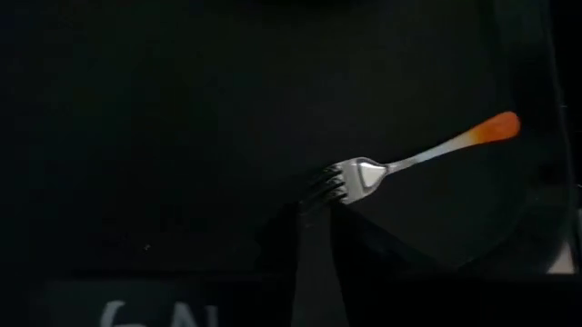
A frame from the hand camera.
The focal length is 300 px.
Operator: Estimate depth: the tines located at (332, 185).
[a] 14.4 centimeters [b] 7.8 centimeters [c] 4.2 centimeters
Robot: a
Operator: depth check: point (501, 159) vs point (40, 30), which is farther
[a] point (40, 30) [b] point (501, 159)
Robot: b
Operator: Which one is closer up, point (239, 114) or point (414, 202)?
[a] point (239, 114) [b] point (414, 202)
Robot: a
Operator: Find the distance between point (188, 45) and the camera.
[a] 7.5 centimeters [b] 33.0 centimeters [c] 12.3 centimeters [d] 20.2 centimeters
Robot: c
